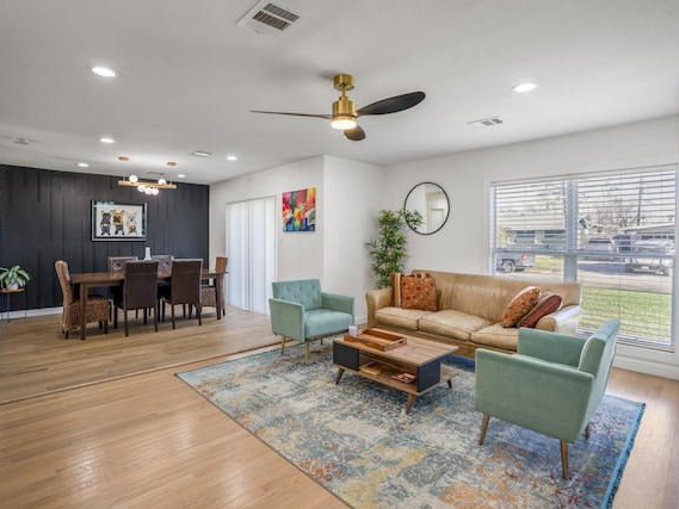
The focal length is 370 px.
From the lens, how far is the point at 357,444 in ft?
8.07

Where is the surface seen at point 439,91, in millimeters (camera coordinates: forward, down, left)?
(3035, -1342, -819)

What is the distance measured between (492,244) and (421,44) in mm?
3227

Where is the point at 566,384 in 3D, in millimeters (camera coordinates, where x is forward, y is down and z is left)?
(2115, 737, -1283)

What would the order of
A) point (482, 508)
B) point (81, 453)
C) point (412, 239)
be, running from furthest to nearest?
point (412, 239), point (81, 453), point (482, 508)

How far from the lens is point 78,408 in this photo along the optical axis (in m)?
2.90

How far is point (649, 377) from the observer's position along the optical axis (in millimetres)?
3725

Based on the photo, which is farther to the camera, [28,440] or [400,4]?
[28,440]

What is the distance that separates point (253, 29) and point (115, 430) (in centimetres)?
283

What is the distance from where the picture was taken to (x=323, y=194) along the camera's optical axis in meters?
5.28

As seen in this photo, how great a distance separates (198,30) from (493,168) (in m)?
3.92

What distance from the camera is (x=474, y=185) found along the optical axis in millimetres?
5032

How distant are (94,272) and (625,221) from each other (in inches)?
325

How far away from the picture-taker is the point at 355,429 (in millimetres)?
2643

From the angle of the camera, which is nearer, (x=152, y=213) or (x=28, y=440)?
(x=28, y=440)

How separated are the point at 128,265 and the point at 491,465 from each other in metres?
4.84

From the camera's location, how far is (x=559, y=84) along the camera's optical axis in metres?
2.89

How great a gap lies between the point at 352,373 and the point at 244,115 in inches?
109

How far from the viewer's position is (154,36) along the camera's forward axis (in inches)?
86.6

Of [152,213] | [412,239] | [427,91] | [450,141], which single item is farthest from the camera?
[152,213]

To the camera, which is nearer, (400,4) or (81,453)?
(400,4)

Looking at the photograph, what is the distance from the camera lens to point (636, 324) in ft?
12.8

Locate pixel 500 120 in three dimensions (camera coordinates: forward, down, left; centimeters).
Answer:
(377, -136, -163)
